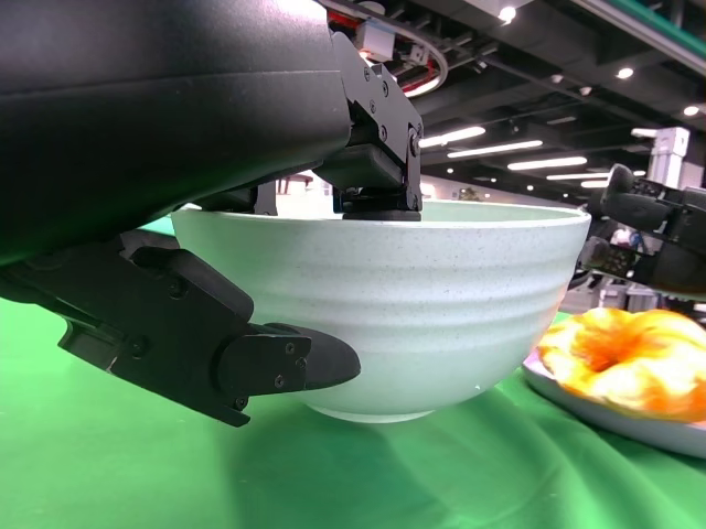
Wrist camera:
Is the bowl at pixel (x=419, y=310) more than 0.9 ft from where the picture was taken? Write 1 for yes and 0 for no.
0
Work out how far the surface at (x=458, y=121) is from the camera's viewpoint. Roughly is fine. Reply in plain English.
I'd estimate 21 ft.
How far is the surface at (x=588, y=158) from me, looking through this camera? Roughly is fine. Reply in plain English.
The camera is 21 ft from the surface at (x=588, y=158).
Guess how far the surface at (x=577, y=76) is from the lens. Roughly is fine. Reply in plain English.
17 ft or so.
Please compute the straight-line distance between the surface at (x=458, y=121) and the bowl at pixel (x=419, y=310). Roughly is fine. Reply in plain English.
About 23 ft.
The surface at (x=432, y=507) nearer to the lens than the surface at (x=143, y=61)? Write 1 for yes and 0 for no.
0
